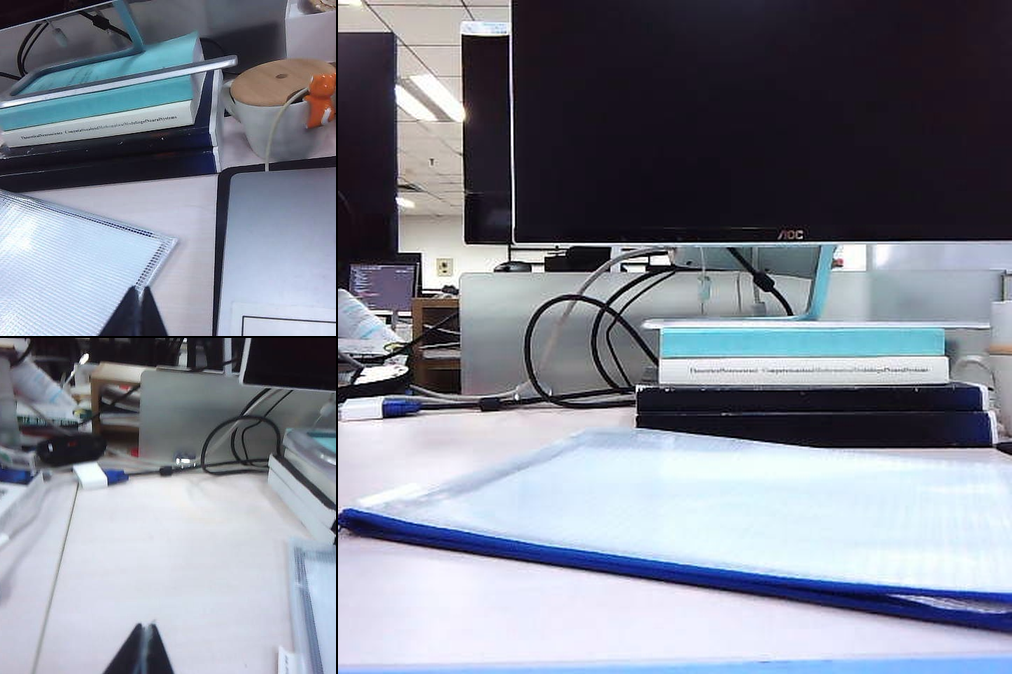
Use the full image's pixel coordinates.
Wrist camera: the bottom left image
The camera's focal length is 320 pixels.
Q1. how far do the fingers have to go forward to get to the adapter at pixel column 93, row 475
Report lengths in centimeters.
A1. 38.3 cm.

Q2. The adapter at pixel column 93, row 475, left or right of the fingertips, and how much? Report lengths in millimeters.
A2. 122 mm to the left.

